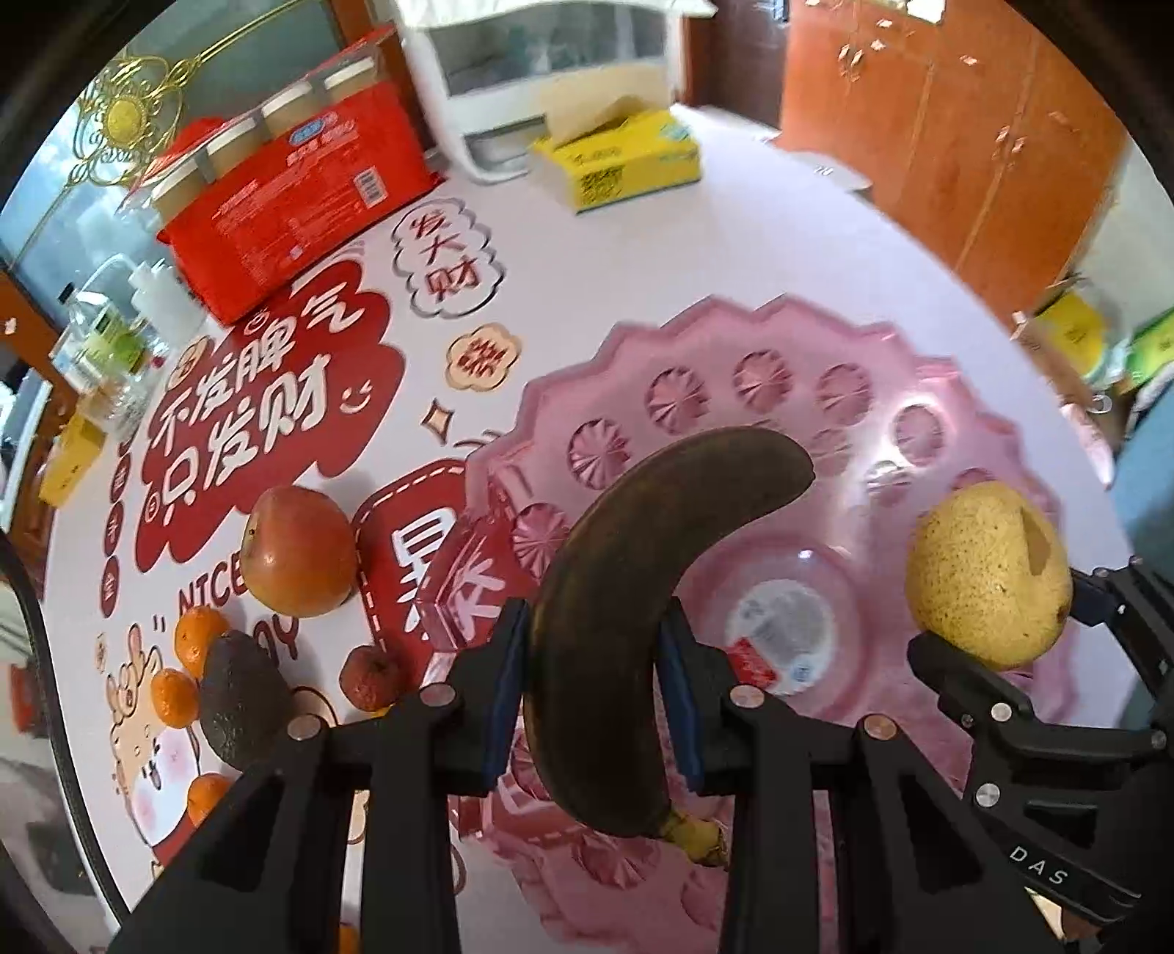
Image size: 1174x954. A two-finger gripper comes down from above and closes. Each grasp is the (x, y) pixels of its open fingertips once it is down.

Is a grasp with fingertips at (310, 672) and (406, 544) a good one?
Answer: No

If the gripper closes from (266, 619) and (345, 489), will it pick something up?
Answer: Yes

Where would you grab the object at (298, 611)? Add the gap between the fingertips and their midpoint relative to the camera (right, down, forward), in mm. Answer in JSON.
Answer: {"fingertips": [[275, 633], [338, 481]], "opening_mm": 90, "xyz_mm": [-147, 30, 203]}

